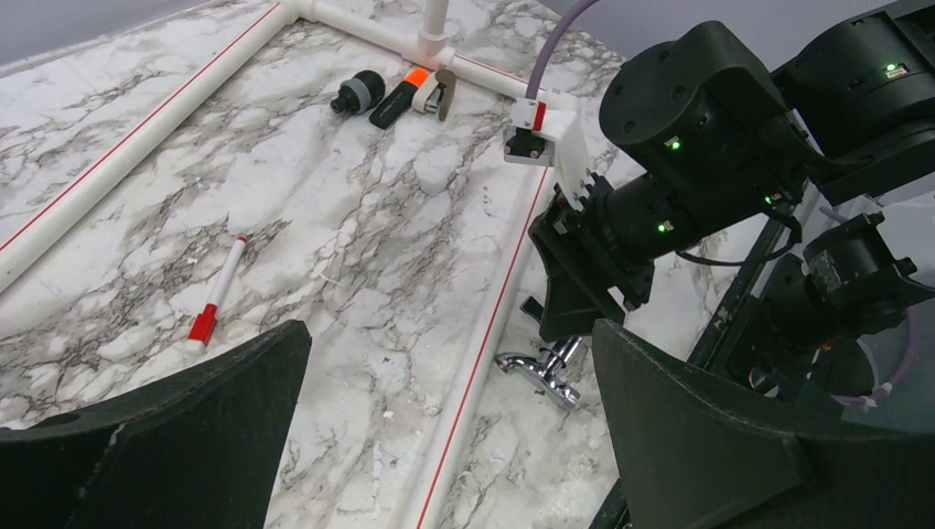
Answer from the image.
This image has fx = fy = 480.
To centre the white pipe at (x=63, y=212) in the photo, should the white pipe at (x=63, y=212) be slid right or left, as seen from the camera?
right
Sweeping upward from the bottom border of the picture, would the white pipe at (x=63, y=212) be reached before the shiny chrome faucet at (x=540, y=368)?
no
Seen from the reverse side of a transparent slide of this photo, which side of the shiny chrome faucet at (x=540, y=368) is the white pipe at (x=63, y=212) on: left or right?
right
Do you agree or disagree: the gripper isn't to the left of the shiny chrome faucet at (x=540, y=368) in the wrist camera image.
disagree
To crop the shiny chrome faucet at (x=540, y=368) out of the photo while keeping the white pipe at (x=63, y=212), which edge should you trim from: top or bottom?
bottom
